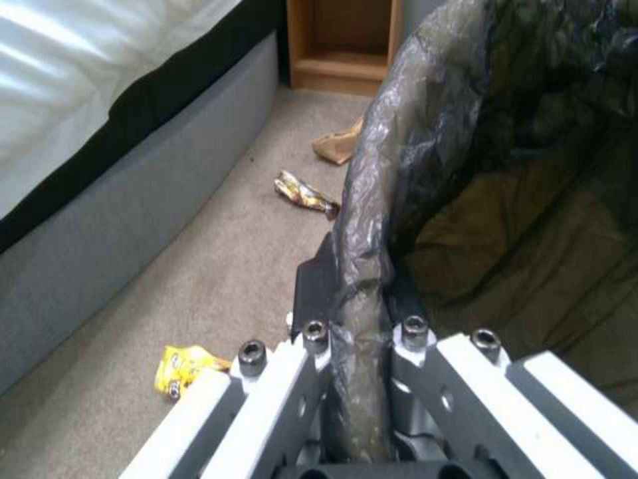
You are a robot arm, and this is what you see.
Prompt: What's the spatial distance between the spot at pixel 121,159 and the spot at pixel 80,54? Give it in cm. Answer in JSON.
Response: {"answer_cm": 17.6}

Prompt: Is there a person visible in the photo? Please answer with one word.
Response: No

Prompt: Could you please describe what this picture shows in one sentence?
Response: A robot gripper is holding the edge of a dark plastic bag above a carpeted floor with crumpled litter on it, next to a bed.

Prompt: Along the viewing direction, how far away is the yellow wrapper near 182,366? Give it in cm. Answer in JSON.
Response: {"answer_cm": 51.3}

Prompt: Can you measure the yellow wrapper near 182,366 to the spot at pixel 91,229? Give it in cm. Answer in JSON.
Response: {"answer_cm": 24.6}

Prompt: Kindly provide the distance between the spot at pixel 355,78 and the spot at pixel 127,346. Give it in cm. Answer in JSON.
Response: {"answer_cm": 96.9}

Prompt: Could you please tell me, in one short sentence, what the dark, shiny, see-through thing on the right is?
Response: It is a dark plastic bag.

